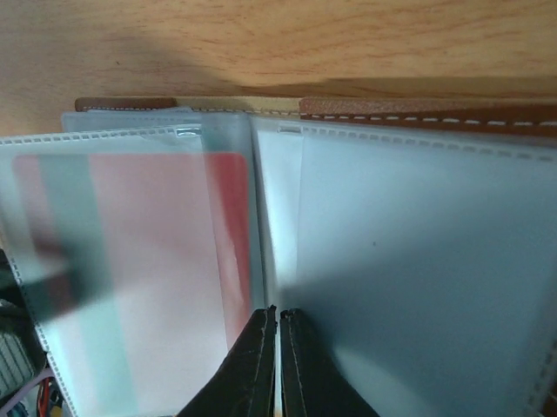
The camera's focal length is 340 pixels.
Estimate the camera's range to the red card @ 165,253. In inches, please. A rough figure will do. Don't use digits.
four inches
In terms of depth, which comes first from the camera: the spot at pixel 213,297 or the spot at pixel 220,131?
the spot at pixel 220,131
How far is the spot at pixel 198,119 from me, looking through this camera? In inches, please. A rough figure will do. Don't use digits.
three inches
